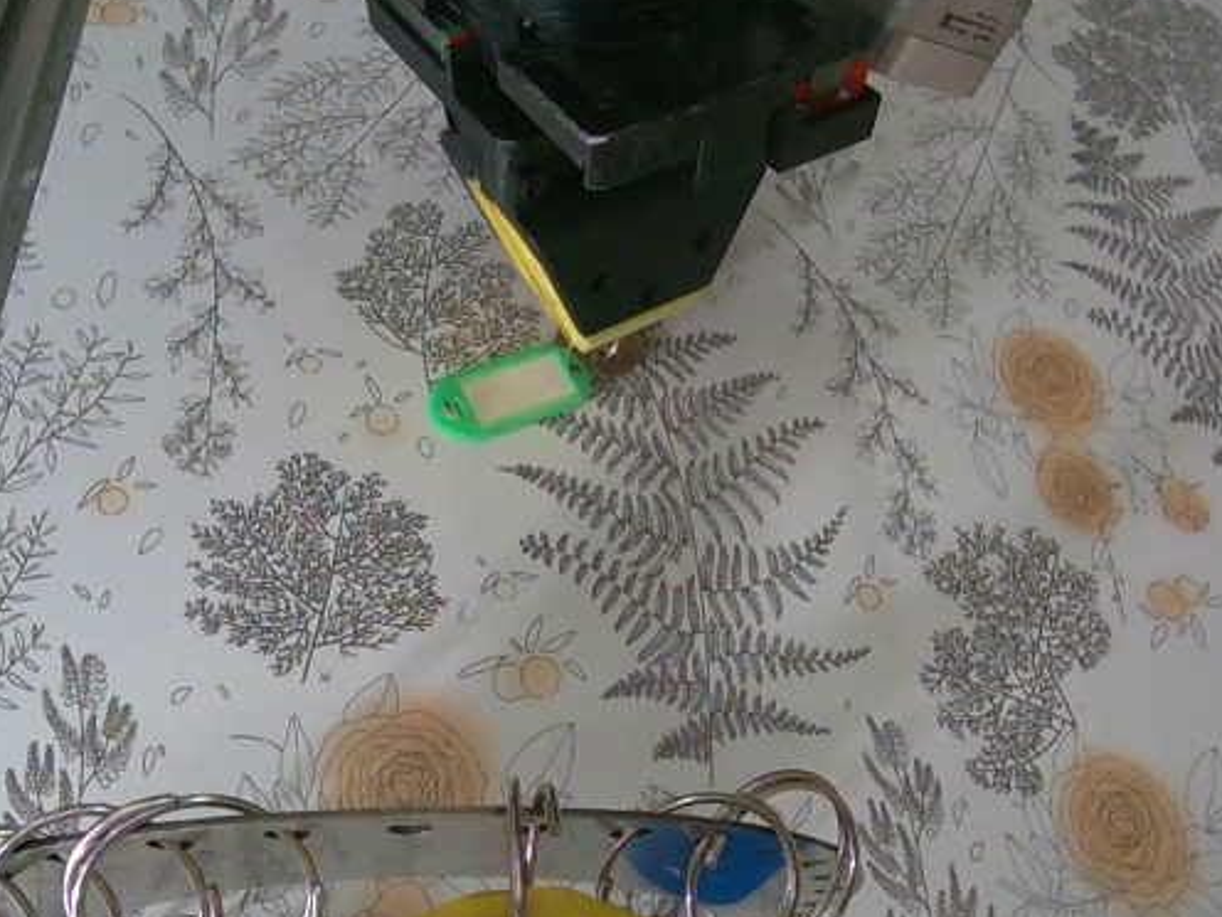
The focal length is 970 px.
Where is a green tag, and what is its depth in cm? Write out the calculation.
Location: (491, 400)
Edges: (432, 418), (587, 367)
Size in the image = sqrt((587 - 432)^2 + (418 - 367)^2) = 163 px
True size ≈ 4.8 cm
Depth = focal length * true size / size in the image = 970 * 4.8 / 163 = 28.6 cm
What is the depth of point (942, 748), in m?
0.257
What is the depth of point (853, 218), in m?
0.330
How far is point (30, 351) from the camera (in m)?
0.248
